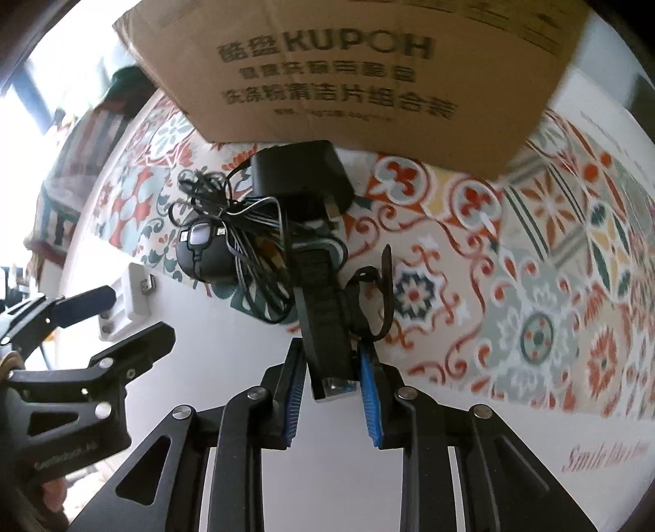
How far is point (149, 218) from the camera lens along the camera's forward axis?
0.178m

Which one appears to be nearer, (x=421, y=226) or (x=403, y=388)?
(x=403, y=388)

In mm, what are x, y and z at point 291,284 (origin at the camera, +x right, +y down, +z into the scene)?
(-17, 1, 108)

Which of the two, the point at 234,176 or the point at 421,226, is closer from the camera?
the point at 421,226

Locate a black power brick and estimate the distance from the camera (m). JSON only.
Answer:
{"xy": [298, 172], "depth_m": 0.124}

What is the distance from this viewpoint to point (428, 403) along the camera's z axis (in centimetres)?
6.9

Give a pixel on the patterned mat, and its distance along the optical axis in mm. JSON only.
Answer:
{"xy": [532, 286], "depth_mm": 123}

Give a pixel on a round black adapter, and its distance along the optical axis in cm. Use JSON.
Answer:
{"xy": [204, 254], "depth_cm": 13.0}

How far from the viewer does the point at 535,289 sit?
122 mm

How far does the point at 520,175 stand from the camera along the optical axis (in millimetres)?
136

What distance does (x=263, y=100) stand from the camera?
119mm

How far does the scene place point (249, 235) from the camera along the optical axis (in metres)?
0.129

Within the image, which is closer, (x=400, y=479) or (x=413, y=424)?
(x=413, y=424)

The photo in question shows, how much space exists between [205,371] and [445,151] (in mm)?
208

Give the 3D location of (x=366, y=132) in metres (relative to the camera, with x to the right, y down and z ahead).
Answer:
(0.021, -0.091, 0.134)

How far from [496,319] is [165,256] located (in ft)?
0.771

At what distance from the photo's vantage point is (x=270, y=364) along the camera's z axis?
14.0cm

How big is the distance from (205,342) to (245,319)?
0.036 m

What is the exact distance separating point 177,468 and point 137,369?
0.068 m

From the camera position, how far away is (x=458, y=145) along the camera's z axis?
0.117 metres
